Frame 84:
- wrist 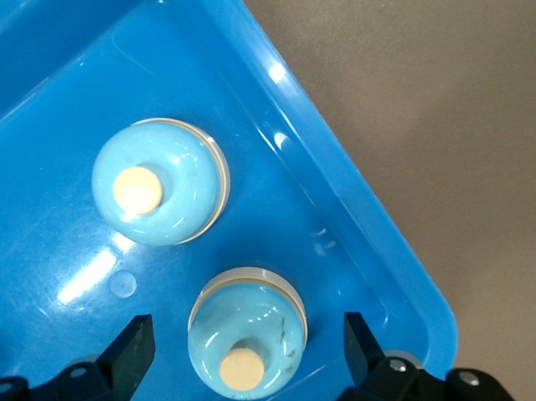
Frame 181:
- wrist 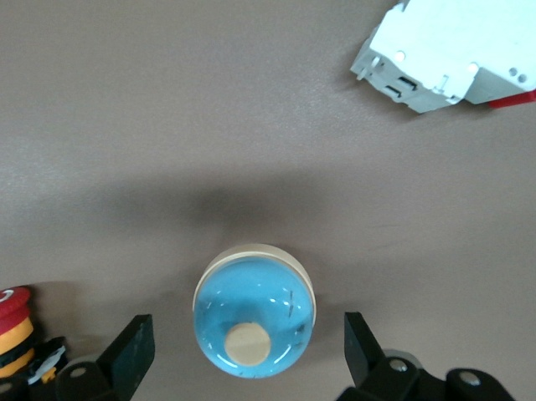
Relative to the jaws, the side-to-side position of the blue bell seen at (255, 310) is 0.005 meters to the right.
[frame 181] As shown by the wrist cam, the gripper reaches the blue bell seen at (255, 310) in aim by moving up.
